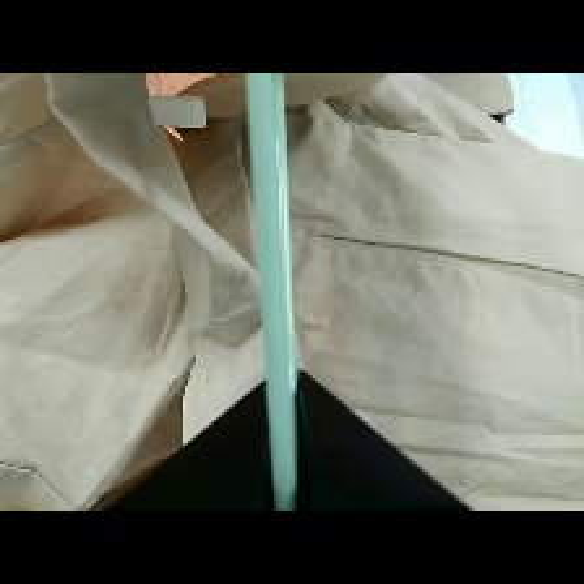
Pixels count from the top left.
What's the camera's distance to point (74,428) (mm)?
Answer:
288 mm
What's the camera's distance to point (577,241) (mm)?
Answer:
391 mm
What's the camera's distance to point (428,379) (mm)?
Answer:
354 mm
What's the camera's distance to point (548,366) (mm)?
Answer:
362 mm
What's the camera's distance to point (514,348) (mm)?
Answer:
365 mm
